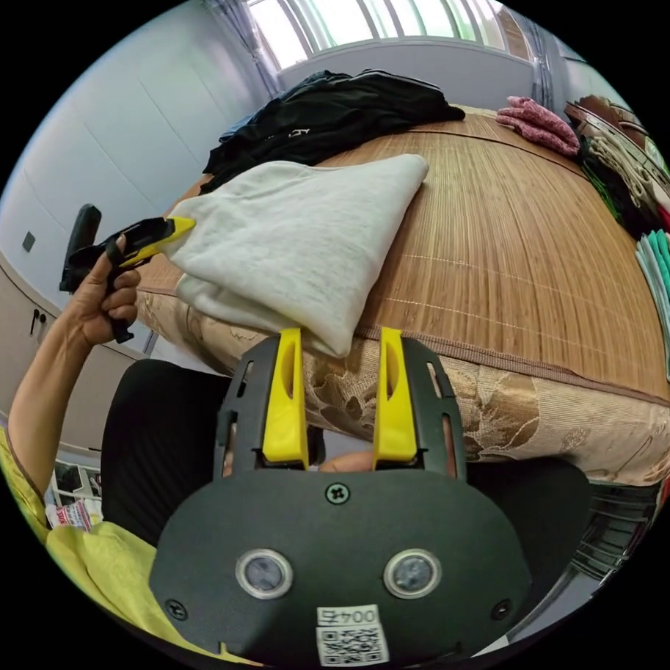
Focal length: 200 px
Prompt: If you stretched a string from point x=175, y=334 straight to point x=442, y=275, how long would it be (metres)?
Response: around 0.601 metres

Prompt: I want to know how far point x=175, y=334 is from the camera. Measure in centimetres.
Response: around 44.6 centimetres

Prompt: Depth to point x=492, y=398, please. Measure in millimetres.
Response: around 152 millimetres

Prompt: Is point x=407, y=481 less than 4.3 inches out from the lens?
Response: yes

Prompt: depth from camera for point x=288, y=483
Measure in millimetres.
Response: around 46 millimetres

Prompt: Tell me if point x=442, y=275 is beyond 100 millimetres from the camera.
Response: yes

